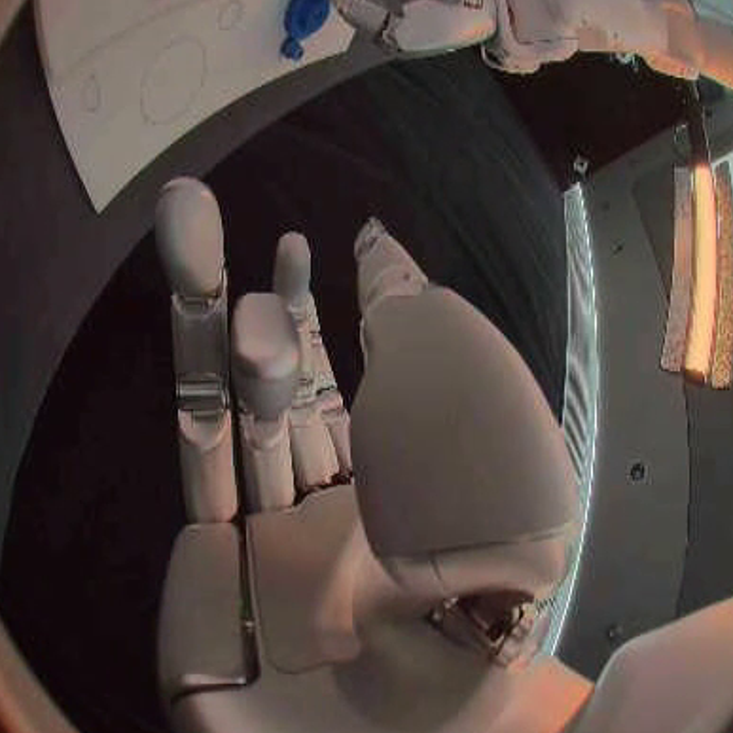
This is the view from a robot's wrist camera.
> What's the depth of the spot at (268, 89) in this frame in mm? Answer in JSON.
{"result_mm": 223}
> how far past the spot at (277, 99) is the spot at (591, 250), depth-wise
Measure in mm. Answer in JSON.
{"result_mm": 1438}
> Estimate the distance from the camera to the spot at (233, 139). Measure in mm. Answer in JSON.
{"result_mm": 242}
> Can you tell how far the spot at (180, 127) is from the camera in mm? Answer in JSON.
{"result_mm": 154}
